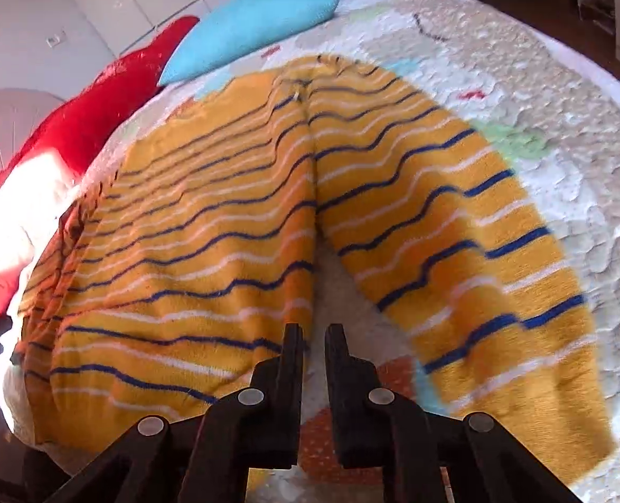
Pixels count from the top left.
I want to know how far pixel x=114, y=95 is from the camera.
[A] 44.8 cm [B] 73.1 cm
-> B
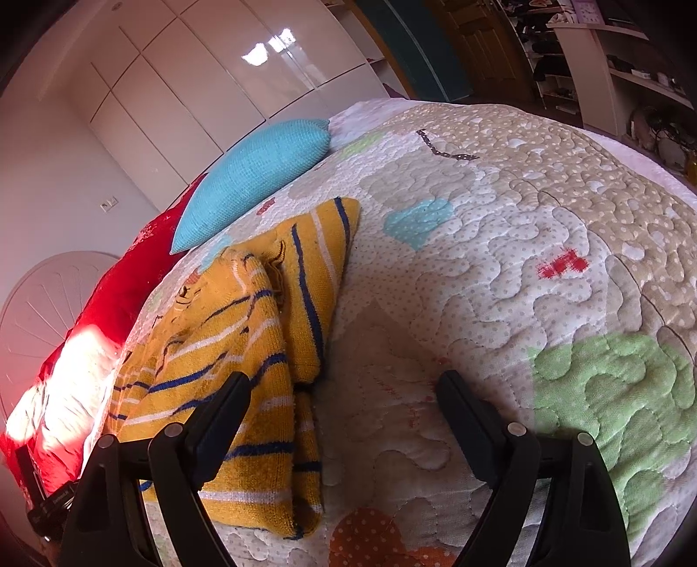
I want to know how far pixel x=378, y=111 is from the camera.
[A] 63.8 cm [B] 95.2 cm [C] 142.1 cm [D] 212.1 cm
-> A
